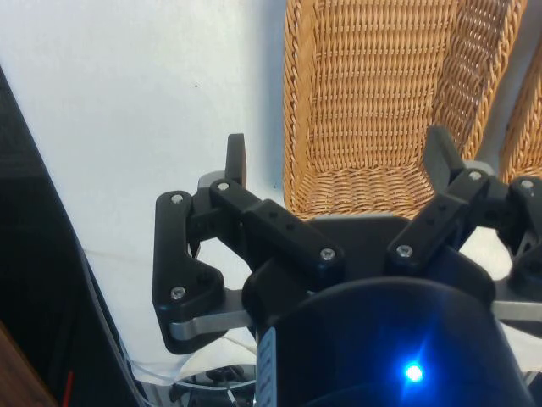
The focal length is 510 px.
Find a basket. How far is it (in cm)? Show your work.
Location: (378, 69)
Endpoints: (284, 109), (489, 109)
Size in the image = 489 − 284 = 205 px
Actual size ≈ 19.7 cm
Distance from the camera = focal length × actual size / size in the image = 510 × 19.7 / 205 = 49.0 cm
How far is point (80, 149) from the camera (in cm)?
58.2
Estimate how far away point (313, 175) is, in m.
0.61
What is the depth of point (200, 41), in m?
0.50
